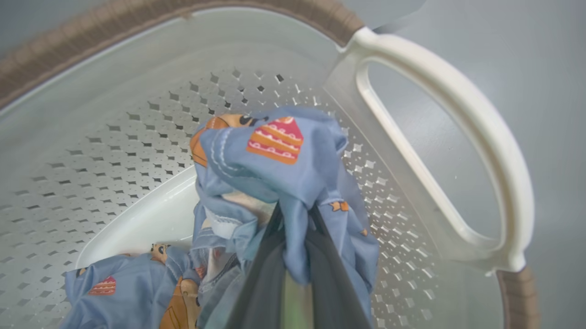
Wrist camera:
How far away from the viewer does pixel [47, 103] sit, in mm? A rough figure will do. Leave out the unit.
85
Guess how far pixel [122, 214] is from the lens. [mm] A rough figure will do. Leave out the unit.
188
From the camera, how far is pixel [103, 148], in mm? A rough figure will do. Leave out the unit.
127
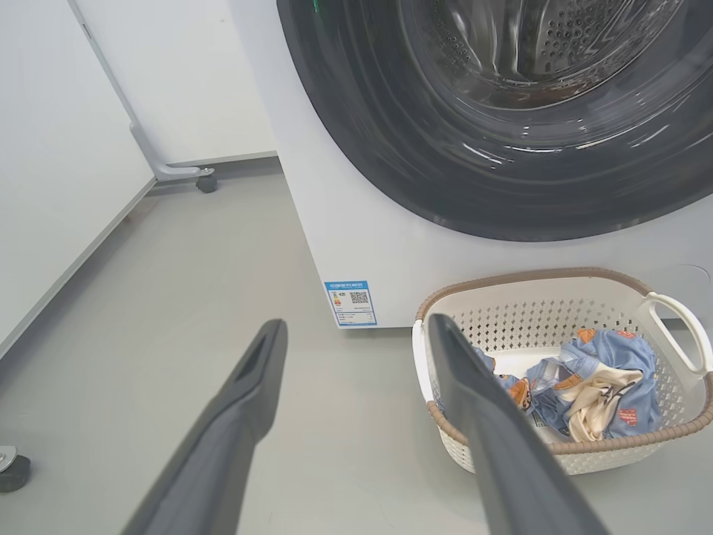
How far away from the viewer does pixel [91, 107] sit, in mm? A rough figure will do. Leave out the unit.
874
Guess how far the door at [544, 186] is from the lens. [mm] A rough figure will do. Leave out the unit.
372
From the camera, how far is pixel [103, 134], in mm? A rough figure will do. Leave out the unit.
907
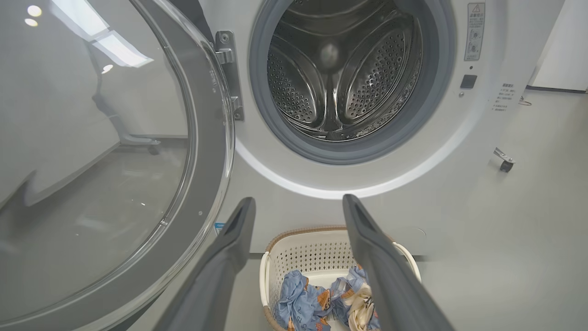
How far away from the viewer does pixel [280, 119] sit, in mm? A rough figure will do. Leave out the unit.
414
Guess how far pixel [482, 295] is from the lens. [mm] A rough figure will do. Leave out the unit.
512
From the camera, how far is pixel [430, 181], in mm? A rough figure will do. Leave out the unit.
457
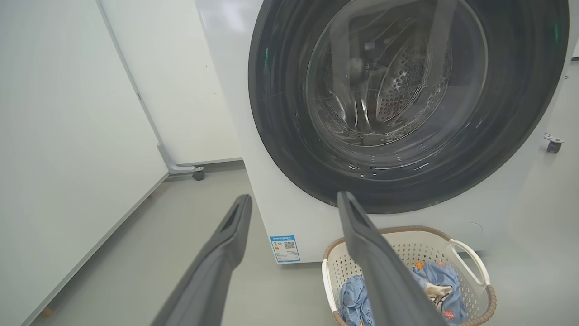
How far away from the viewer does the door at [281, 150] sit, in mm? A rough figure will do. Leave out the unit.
416
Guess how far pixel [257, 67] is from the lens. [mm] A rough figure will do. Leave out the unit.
350
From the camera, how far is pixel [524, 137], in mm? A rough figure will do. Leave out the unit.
352
